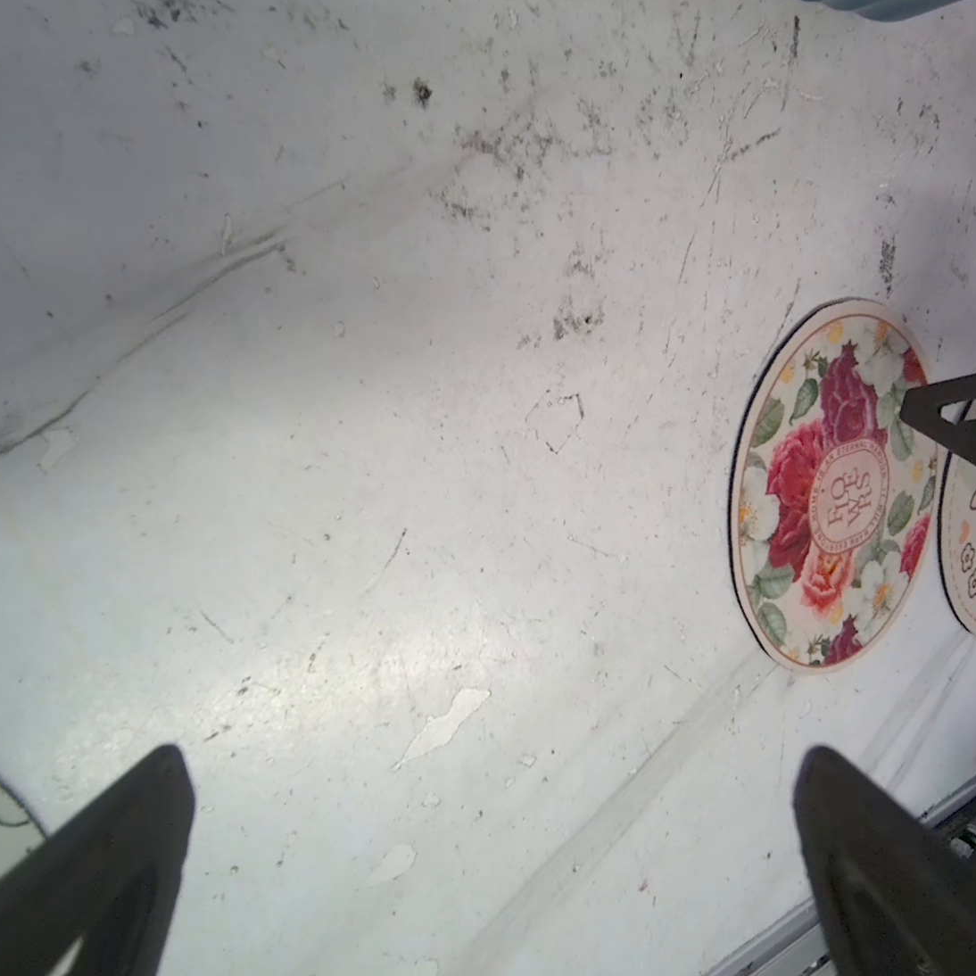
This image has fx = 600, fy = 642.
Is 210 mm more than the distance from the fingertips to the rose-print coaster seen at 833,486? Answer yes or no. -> No.
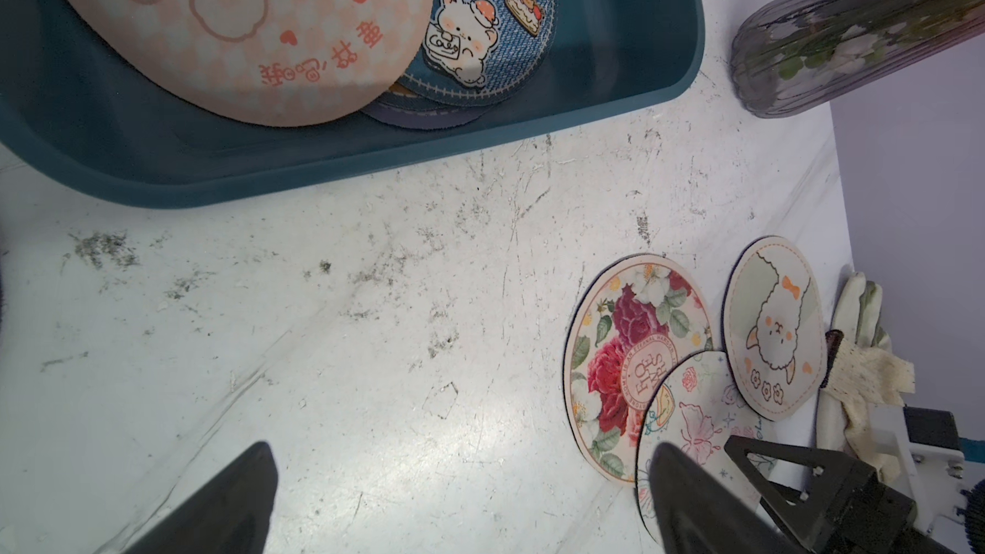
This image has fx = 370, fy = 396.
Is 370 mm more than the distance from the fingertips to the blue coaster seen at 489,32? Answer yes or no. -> Yes.
